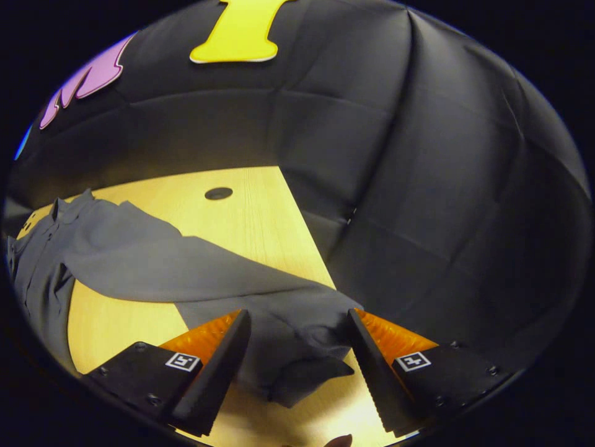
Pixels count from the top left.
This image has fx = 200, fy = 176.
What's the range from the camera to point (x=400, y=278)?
42.3 centimeters
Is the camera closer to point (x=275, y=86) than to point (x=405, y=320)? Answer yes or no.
Yes
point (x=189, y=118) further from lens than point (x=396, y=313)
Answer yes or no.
No
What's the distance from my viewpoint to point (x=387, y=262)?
43.5 centimeters
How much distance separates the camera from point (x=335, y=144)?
41.8 centimeters
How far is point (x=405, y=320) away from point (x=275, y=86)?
70.6 centimeters
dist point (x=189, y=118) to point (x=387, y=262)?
57.3 centimeters
